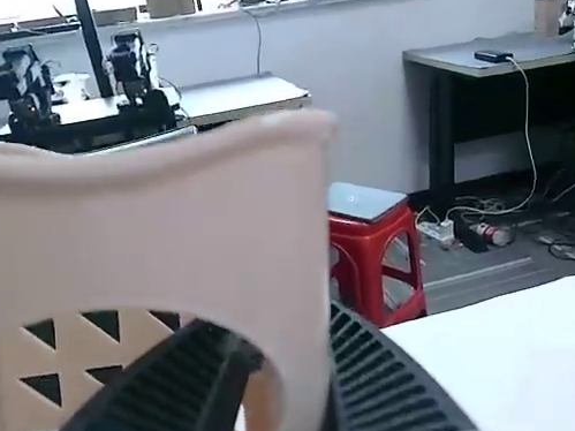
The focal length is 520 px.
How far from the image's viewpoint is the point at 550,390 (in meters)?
0.377

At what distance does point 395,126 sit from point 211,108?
939 mm

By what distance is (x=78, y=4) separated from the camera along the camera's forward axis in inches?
48.83

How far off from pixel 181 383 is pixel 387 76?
2.044 metres

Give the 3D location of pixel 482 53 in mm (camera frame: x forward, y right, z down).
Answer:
(1717, 639, -532)

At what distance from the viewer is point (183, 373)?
0.399 ft

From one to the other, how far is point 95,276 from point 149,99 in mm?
1022

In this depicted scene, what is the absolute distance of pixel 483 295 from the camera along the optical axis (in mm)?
1661

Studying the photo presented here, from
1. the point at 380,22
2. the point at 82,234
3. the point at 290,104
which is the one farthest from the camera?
the point at 380,22

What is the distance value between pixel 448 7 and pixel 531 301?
1.818m

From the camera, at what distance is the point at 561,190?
208.8 centimetres

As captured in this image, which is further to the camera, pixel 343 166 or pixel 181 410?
pixel 343 166

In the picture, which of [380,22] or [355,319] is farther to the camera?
[380,22]

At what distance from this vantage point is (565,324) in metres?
0.434

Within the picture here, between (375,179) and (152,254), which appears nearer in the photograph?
(152,254)

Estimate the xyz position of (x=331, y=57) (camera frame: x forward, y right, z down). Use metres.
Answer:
(1.951, 0.164, -0.593)

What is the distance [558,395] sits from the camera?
372 millimetres

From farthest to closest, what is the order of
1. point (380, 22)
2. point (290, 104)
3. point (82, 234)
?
point (380, 22) → point (290, 104) → point (82, 234)

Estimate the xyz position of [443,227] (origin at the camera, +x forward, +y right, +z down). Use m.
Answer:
(2.044, 0.608, 0.047)

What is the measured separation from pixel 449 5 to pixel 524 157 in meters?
0.719

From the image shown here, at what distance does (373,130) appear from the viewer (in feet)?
6.894

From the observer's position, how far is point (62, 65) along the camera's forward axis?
1767 millimetres

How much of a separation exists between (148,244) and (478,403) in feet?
1.121
